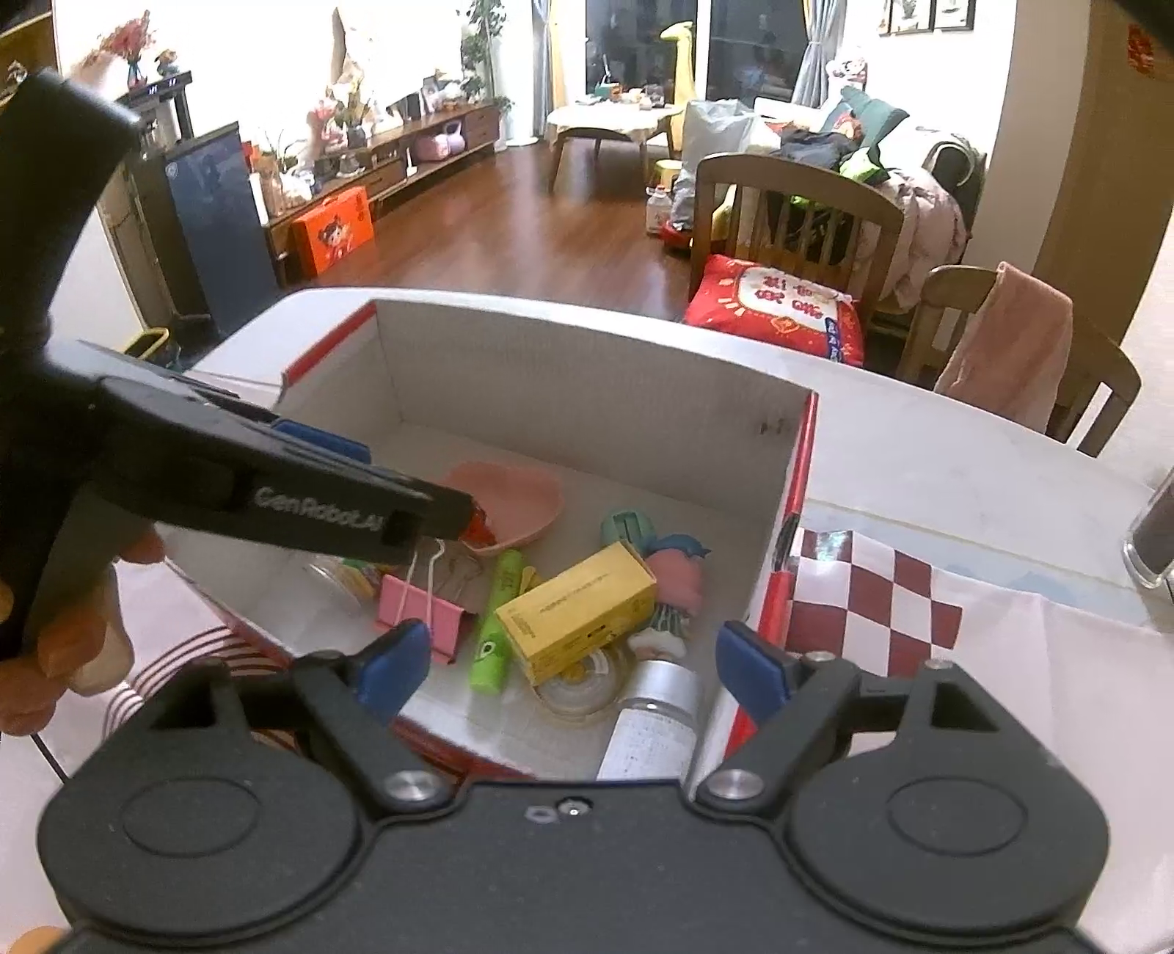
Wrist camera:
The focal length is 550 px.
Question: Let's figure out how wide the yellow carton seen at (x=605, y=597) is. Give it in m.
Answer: roughly 0.039 m

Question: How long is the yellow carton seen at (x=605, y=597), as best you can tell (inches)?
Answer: roughly 2.8 in

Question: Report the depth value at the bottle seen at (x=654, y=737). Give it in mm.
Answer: roughly 209 mm

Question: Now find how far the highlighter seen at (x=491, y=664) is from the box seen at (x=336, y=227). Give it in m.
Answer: roughly 2.723 m

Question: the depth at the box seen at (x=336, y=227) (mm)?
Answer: roughly 2267 mm

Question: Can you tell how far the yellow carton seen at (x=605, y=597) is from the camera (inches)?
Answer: roughly 9.5 in

